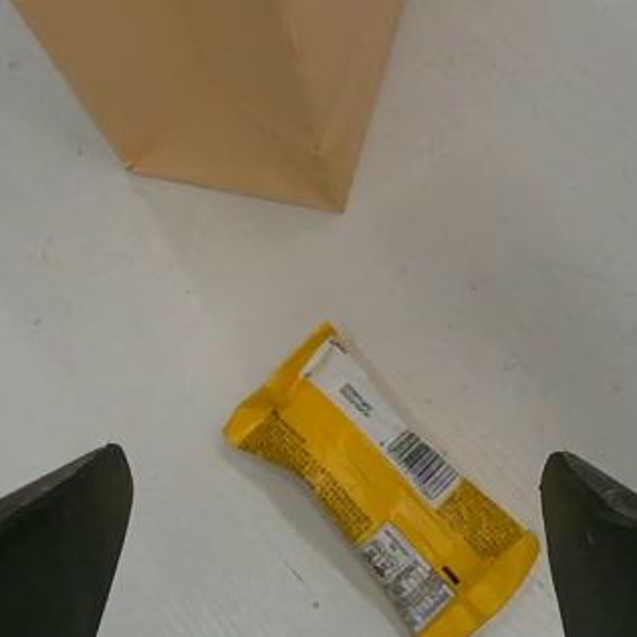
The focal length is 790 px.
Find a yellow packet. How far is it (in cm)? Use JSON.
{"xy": [450, 557], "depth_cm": 31.1}
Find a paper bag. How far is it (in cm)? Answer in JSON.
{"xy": [216, 23], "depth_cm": 26.2}
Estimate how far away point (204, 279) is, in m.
0.370
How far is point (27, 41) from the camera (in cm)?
41.1
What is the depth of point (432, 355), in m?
0.354
